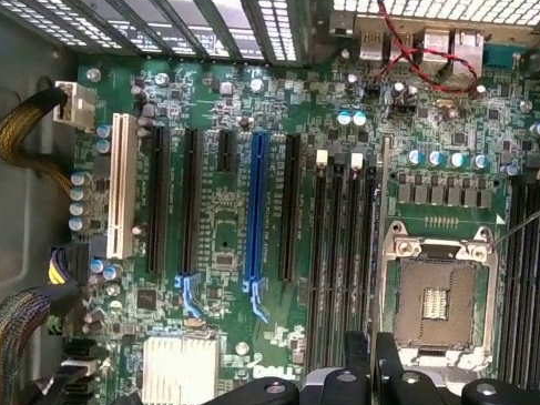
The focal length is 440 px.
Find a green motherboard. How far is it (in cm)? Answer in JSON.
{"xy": [302, 260], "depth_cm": 27.7}
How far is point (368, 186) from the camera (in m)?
0.273
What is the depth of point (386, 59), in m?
0.269
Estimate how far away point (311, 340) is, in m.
0.276
